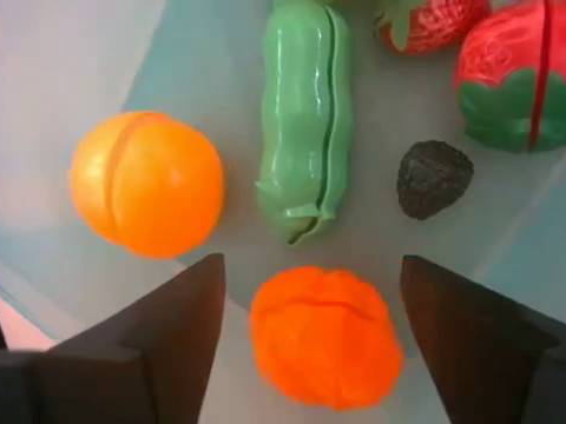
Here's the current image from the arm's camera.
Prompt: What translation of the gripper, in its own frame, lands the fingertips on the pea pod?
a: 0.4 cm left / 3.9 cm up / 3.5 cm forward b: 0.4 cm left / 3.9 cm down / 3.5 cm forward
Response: a

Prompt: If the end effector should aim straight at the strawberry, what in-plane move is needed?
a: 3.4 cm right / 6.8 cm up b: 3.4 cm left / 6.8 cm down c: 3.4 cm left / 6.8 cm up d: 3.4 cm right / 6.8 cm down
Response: a

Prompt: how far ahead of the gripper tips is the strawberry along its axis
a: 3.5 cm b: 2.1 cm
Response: a

